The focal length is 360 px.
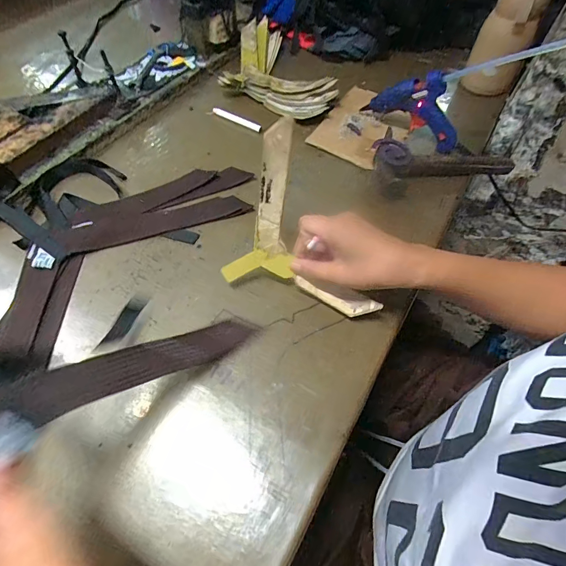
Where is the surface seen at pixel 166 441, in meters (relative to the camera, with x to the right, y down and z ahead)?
(-0.103, 0.139, 0.320)

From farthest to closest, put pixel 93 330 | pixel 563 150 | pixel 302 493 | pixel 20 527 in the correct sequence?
1. pixel 563 150
2. pixel 93 330
3. pixel 302 493
4. pixel 20 527

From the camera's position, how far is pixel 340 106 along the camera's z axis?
1.876ft

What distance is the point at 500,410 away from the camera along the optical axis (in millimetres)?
247

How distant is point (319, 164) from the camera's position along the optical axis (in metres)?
0.512

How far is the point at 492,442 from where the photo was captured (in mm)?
233

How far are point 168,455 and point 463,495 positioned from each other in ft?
0.751

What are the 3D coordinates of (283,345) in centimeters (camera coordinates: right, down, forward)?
(0.1, 6.2, 36.5)

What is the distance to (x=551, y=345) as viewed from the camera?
25.0 cm

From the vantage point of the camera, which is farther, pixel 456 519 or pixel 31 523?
pixel 456 519

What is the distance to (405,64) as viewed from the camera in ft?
2.316

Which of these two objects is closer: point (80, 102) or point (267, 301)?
point (267, 301)

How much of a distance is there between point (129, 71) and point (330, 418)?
59.8 centimetres

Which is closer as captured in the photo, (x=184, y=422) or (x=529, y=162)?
(x=184, y=422)

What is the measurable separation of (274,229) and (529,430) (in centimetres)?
26.1

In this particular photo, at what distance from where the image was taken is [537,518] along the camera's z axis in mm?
185

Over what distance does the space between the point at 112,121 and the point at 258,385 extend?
433mm

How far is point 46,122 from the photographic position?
0.472 m

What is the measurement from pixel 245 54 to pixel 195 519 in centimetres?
66.3

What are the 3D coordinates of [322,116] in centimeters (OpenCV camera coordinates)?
(5.8, -25.0, 54.2)

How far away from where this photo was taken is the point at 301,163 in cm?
51.2

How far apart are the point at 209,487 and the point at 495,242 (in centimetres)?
59.8

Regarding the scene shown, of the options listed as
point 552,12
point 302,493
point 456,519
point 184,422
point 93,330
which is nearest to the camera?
point 456,519
